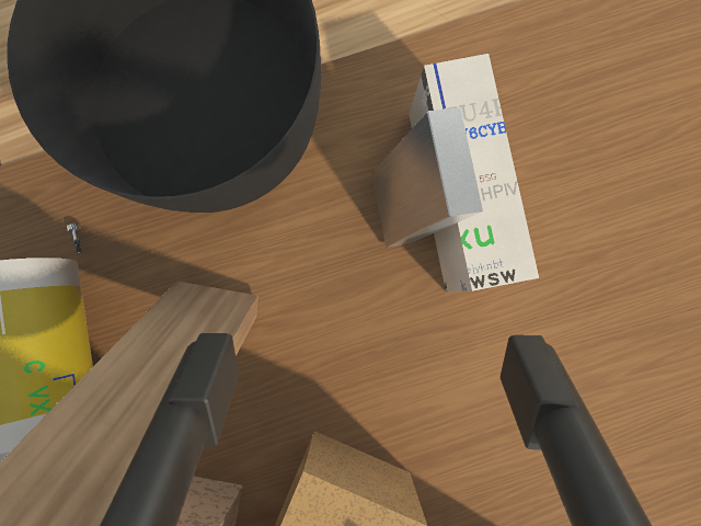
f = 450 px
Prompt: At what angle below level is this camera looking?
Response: about 86 deg

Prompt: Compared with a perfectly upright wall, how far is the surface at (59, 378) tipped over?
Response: about 28 deg

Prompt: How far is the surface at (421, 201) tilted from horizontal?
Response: about 76 deg

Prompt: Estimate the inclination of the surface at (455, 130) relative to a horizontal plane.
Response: about 14 deg

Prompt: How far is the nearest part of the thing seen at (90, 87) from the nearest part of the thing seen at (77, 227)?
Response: about 3.7 cm

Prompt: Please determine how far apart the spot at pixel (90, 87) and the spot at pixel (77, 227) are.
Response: about 8.8 cm

